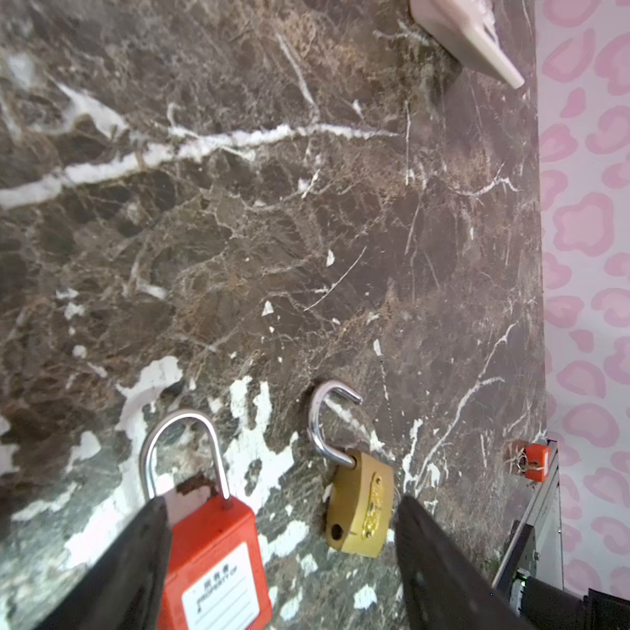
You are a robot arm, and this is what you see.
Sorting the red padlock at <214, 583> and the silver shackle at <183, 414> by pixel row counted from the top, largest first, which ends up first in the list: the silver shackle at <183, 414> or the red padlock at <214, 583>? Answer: the red padlock
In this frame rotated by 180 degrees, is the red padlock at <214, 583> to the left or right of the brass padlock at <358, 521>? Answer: right
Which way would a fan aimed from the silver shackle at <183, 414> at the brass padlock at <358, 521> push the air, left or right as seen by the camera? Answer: right
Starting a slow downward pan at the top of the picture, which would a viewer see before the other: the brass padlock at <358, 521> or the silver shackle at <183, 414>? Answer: the silver shackle
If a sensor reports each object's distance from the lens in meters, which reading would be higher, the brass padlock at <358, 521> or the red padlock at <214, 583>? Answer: the brass padlock
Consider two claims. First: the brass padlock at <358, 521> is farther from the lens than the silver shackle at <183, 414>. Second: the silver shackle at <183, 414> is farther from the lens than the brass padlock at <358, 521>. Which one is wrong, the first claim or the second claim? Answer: the second claim
